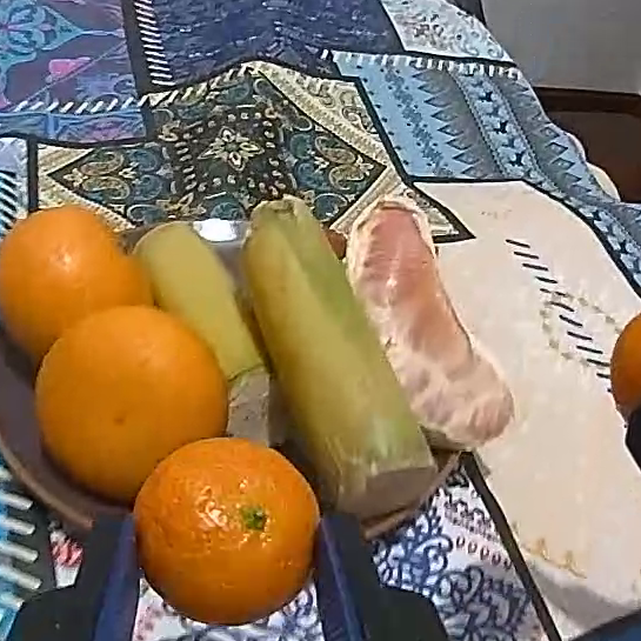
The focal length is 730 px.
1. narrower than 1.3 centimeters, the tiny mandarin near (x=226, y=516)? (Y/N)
N
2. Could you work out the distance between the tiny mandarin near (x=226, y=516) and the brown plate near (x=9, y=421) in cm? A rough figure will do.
That's roughly 16 centimeters.
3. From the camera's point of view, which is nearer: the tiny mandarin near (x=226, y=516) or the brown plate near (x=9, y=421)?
The tiny mandarin, by the look of it.
